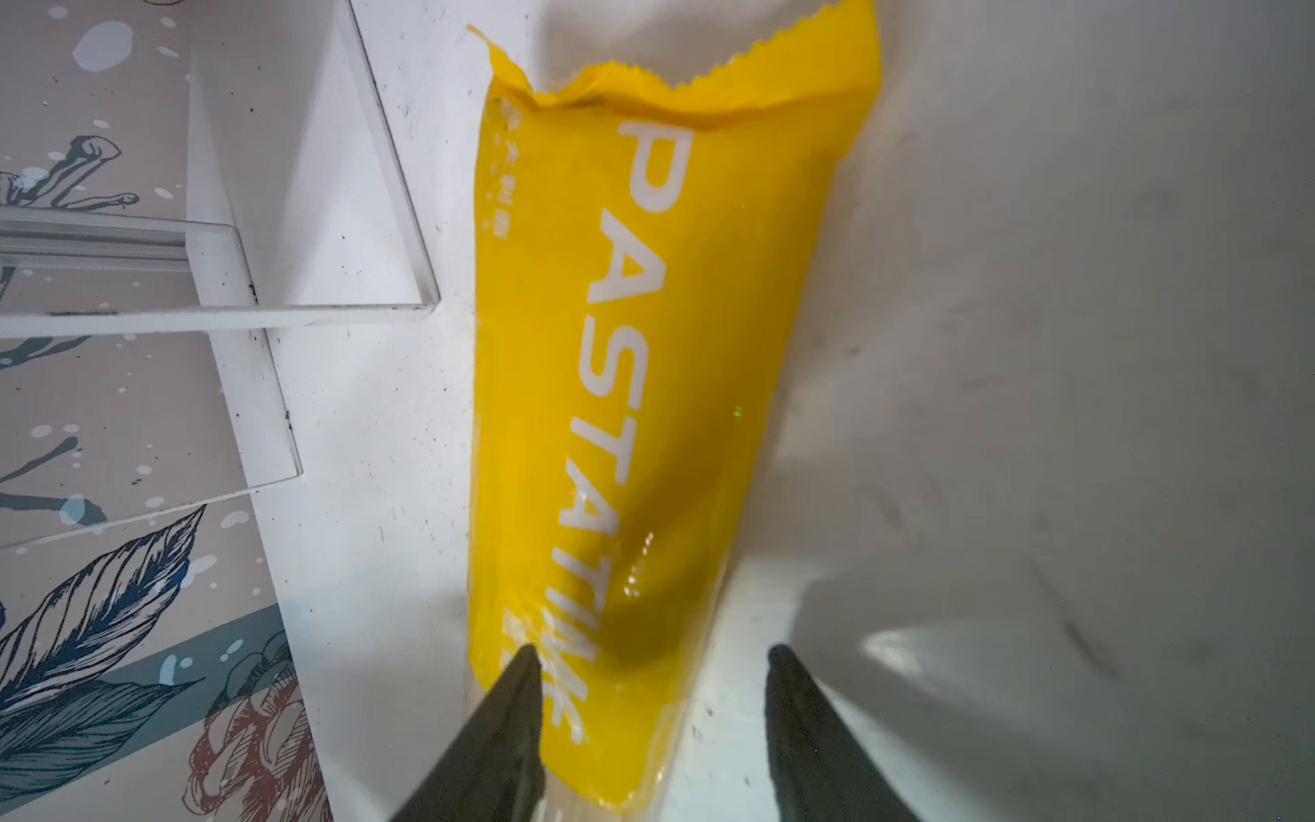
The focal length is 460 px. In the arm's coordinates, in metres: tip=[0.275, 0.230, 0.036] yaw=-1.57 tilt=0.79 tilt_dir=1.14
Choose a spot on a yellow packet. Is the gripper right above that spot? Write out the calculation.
Yellow packet: at (650, 192)
Where the gripper would land: (672, 649)
Gap right in the image ≈ 0.004 m
Gap up in the image ≈ 0.084 m
Image right, in the arm's axes = (cos(yaw), sin(yaw)) = (cos(-1.57), sin(-1.57)) = (0.001, -1.000)
Image up, in the arm's axes = (-sin(yaw), cos(yaw)) = (1.000, 0.001)
Move = gap right · image right + gap up · image up = 0.004 · (0.001, -1.000) + 0.084 · (1.000, 0.001) = (0.084, -0.004) m
Goal = tip + move = (0.275, 0.230) + (0.084, -0.004) = (0.359, 0.226) m
Length of the move = √(0.084² + (-0.004)²) = 0.084 m
Lined up (within 0.02 m)? 0.084 ≥ 0.02, so no
